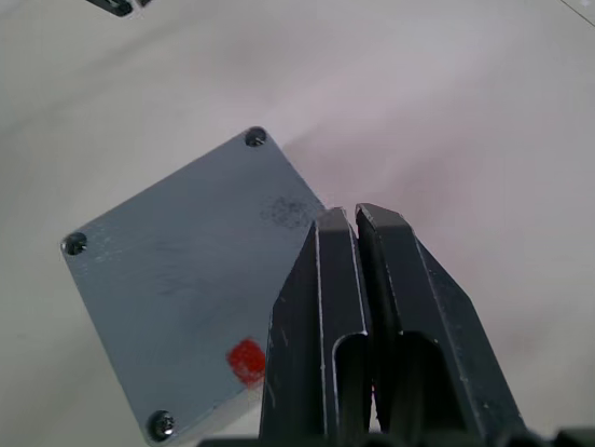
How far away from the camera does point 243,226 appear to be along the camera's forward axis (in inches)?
5.20

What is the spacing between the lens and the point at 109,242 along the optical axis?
0.447ft

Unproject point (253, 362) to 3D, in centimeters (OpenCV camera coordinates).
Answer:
(-1.2, 3.7, 11.6)

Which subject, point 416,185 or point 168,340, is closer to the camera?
point 168,340

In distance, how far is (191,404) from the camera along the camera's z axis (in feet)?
0.374

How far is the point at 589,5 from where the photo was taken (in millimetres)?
222

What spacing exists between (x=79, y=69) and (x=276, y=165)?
0.165 m

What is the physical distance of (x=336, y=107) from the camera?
21.1 cm

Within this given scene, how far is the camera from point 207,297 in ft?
0.409

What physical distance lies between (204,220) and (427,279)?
85 millimetres

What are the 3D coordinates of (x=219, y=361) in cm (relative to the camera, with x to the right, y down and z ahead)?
(-2.1, 3.7, 11.7)

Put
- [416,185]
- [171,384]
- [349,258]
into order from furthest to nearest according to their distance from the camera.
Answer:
[416,185] → [171,384] → [349,258]

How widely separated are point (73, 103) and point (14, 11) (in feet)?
0.301

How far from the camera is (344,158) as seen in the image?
7.86 inches

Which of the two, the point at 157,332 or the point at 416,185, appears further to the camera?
the point at 416,185

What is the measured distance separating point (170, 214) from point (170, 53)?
13.8cm

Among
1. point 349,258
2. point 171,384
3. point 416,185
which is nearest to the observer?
point 349,258

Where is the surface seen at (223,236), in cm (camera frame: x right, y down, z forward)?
(-2.3, 0.4, 13.2)

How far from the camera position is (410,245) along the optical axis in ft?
0.238

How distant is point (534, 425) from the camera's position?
149 mm

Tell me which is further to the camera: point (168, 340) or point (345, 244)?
point (168, 340)

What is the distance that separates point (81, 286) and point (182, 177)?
4.6 centimetres
